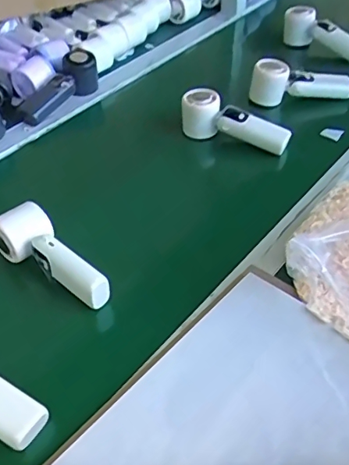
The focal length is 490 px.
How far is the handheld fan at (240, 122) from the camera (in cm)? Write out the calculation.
Edges: (181, 110), (291, 132)
Physical span ≈ 16.9 cm
Span in the image = √((291 − 181)² + (132 − 110)²) = 112 px
Distance from the camera = focal length × physical span / span in the image = 490 × 16.9 / 112 = 73.9 cm
